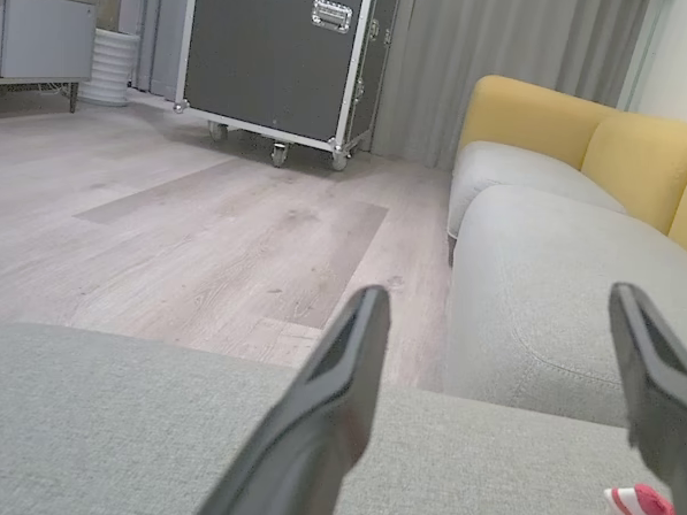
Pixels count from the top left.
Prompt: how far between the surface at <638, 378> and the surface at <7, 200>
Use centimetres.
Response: 183 cm

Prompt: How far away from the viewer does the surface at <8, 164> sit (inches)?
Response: 77 in

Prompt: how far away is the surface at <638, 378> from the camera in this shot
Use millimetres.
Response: 78 mm

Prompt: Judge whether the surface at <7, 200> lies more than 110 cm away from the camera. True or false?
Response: True

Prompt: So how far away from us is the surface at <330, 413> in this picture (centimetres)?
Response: 8 cm

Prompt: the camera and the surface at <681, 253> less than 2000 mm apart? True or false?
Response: True

